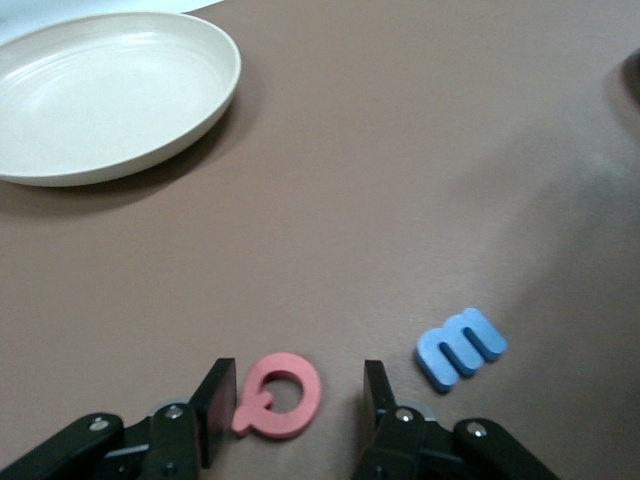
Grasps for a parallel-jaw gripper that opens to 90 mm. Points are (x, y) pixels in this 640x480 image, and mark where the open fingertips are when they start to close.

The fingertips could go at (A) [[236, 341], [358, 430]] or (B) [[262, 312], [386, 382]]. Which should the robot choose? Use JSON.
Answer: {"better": "A", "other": "misses"}

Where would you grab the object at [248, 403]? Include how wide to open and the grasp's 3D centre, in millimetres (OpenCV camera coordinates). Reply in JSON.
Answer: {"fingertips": [[279, 330], [282, 476]], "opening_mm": 59, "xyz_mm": [-18, 63, 161]}

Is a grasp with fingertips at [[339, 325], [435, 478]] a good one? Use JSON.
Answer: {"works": false, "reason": "misses"}

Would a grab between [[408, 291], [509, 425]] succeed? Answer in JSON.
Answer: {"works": true}

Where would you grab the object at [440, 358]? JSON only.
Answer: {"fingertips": [[424, 308], [493, 397]]}

